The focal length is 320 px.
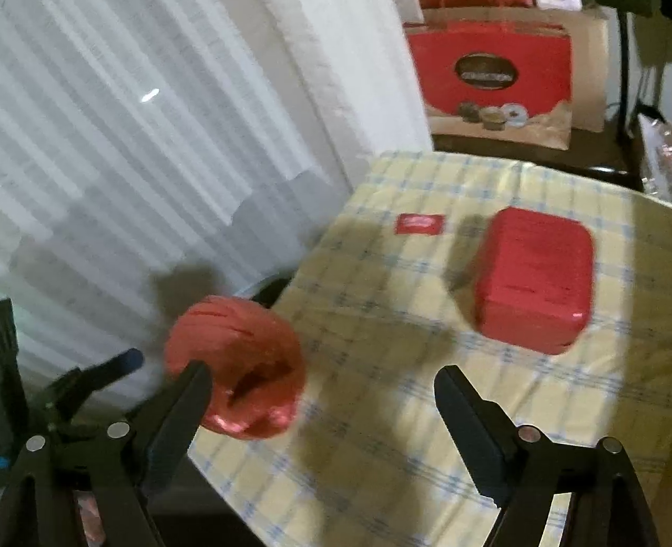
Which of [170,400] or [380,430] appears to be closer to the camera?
[170,400]

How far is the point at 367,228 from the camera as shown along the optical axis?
309 millimetres

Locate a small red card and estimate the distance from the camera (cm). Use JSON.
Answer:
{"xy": [419, 223], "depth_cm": 28.0}

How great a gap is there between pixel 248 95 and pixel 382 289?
27.1 centimetres

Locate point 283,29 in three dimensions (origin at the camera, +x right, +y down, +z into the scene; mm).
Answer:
(-53, -260, 269)

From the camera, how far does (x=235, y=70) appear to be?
0.985ft

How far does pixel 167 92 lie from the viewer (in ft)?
0.901

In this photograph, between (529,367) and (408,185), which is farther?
(408,185)

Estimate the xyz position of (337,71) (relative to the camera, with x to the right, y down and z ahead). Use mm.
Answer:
(4, -229, 317)

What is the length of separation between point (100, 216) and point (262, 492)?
34.3cm

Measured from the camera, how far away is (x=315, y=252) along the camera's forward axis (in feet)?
1.048

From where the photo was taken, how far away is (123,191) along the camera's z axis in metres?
0.319

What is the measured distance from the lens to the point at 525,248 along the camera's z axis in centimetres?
16.5

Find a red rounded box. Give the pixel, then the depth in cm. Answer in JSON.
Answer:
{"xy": [533, 277], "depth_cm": 15.2}

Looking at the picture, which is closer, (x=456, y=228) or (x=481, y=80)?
(x=456, y=228)

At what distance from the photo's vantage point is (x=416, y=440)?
18.7 cm

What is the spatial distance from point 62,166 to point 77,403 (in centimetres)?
25.2

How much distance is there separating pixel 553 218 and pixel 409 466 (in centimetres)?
18.4

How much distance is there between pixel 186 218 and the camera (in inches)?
15.65
